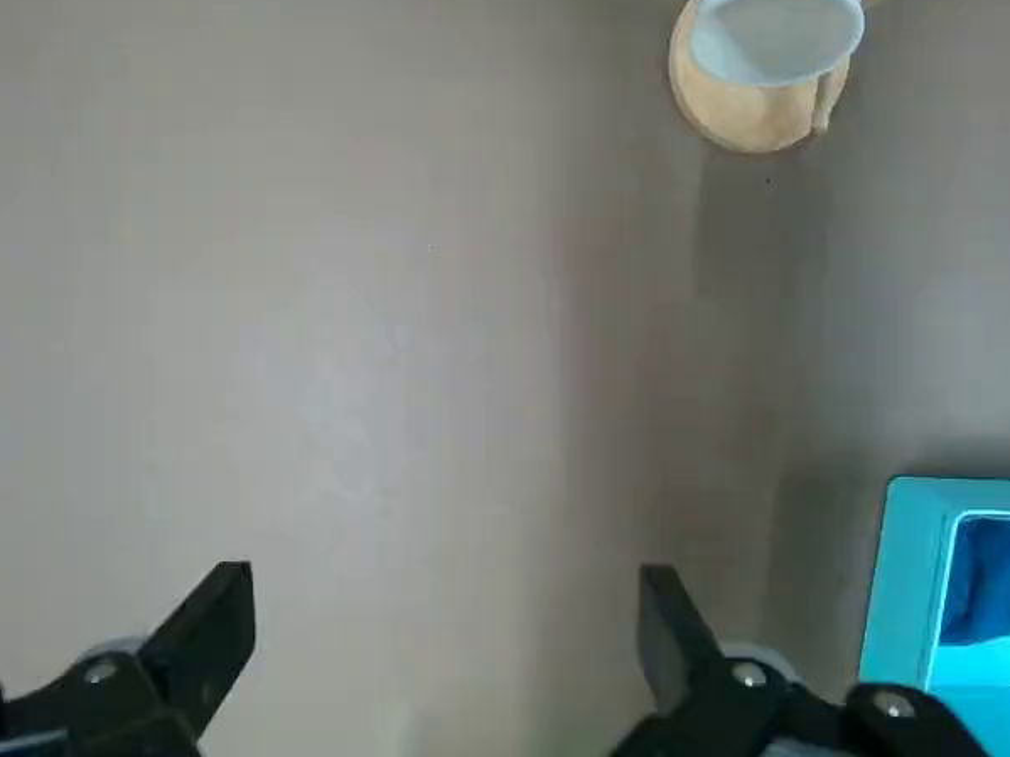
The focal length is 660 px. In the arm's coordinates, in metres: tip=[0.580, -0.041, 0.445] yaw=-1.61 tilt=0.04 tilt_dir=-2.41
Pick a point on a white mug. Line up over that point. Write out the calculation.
White mug: pixel (779, 19)
Spot straight below the gripper: (471, 342)
Error right in the picture ≈ 0.179 m
Error up in the picture ≈ 0.207 m
Picture right, in the arm's axes = (cos(yaw), sin(yaw)) = (cos(-1.61), sin(-1.61)) = (-0.039, -0.999)
Picture up, in the arm's axes = (-sin(yaw), cos(yaw)) = (0.999, -0.039)
Move = error right × picture right + error up × picture up = 0.179 × (-0.039, -0.999) + 0.207 × (0.999, -0.039) = (0.200, -0.187) m
Target = tip + move = (0.580, -0.041) + (0.200, -0.187) = (0.780, -0.228) m
Length of the move = √(0.200² + (-0.187)²) = 0.274 m
Already lined up (within 0.02 m)? 0.274 ≥ 0.02, so no
